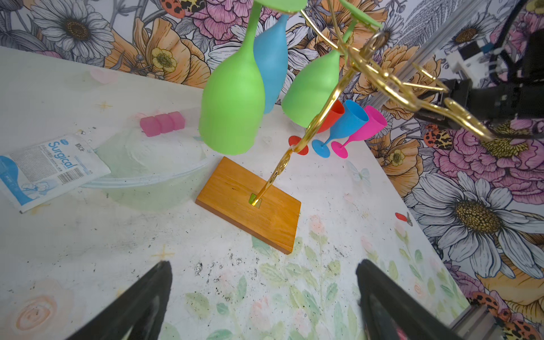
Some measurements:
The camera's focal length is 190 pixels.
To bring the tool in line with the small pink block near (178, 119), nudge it left.
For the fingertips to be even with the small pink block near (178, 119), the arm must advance 38.4 centimetres.
